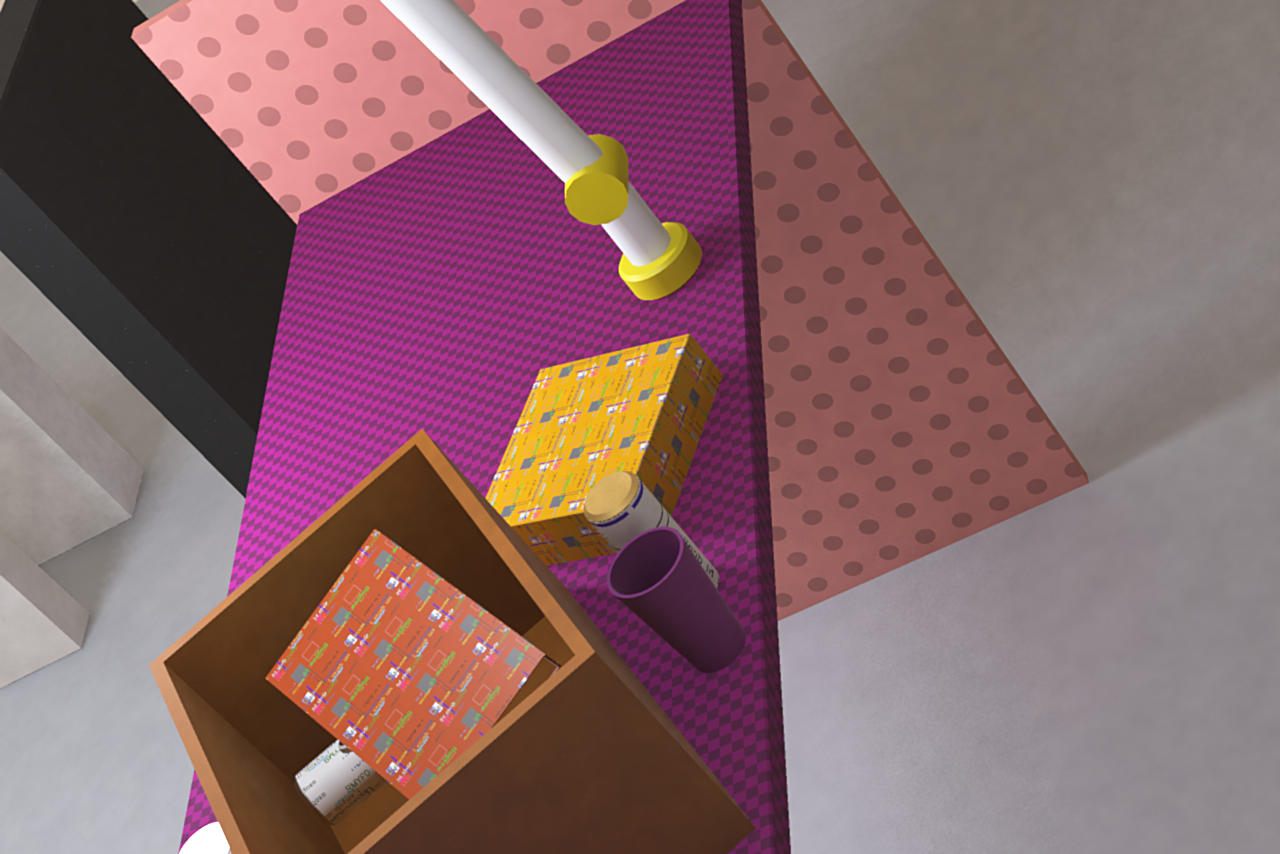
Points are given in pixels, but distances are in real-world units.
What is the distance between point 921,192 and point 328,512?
2106 millimetres

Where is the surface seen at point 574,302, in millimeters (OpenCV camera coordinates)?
(-67, -127, 2493)

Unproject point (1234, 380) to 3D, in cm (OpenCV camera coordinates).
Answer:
(79.0, -6.2, 325.6)

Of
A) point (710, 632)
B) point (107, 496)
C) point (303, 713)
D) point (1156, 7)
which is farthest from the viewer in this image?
point (107, 496)

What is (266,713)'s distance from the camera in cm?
208.4

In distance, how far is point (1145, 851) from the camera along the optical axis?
9.214ft

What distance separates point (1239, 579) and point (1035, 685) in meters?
0.285

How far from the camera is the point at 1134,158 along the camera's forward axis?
371.0cm

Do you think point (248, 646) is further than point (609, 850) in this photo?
Yes

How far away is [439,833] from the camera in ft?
5.648

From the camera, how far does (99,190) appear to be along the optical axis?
328.3 cm

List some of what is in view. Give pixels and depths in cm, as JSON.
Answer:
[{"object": "cup", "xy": [676, 598], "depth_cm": 191.7}]

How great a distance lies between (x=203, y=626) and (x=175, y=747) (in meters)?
2.141

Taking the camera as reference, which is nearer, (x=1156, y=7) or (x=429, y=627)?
(x=429, y=627)

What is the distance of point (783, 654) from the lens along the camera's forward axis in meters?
3.392

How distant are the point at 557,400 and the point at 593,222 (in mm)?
190

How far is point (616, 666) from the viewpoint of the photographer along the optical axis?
6.022 feet

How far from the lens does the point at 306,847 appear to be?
1.967 metres
